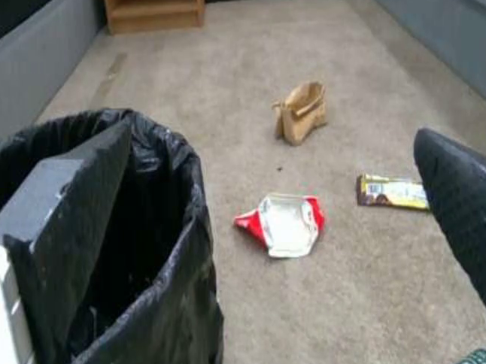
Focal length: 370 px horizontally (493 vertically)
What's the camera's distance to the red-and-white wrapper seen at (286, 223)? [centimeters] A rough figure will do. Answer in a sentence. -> The distance between the lens and the red-and-white wrapper seen at (286, 223) is 63 cm.
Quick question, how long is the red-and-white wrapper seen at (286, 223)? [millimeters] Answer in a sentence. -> From one end to the other, the red-and-white wrapper seen at (286, 223) is roughly 158 mm.
